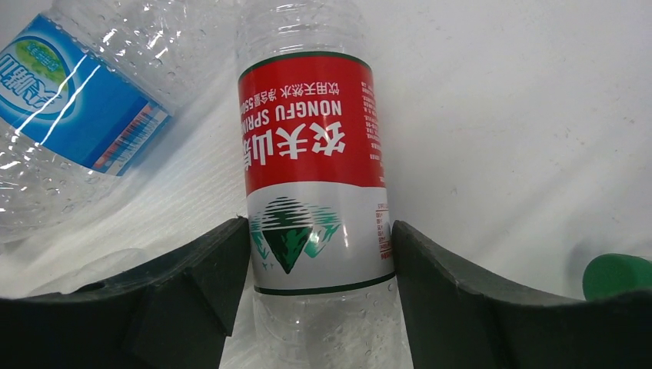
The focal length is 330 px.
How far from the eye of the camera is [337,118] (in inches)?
4.89

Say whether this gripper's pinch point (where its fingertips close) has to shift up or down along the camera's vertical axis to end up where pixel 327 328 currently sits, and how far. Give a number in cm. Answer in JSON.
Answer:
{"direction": "down", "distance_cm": 3.6}

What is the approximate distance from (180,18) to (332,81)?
8.7 cm

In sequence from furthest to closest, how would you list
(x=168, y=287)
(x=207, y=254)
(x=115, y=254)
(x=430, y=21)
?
(x=430, y=21)
(x=115, y=254)
(x=207, y=254)
(x=168, y=287)

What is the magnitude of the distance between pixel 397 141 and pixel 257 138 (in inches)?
3.59

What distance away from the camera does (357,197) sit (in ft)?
0.404

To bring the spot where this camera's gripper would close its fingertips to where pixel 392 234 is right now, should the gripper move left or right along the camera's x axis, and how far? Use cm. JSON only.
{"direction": "right", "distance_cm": 3.1}

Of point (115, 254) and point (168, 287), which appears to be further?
point (115, 254)

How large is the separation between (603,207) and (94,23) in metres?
0.272

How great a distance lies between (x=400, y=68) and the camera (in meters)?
0.195

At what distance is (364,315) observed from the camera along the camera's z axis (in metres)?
0.127

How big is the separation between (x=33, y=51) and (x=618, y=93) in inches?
11.66

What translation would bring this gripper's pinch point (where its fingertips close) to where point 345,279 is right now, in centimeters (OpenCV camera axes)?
(1.0, 1.5, -3.2)

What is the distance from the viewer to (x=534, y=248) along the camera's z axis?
18.7 cm

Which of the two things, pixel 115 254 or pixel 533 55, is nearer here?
pixel 115 254

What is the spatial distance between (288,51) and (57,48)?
8.9cm

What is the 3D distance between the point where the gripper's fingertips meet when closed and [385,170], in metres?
0.059

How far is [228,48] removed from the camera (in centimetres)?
18.8

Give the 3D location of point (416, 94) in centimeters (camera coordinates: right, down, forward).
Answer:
(5.0, -5.4, 19.4)

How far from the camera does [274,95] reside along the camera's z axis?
12.4 cm

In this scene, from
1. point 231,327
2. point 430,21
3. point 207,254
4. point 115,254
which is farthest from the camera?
point 430,21

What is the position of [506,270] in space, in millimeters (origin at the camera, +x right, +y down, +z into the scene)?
(98, 46, 185)

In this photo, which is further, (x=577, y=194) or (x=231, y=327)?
(x=577, y=194)

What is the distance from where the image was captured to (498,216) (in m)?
0.188

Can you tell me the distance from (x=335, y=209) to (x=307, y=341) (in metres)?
0.053

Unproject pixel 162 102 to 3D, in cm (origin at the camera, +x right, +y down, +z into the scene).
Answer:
(-7.8, -4.0, 15.3)

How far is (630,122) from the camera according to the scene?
0.197 meters
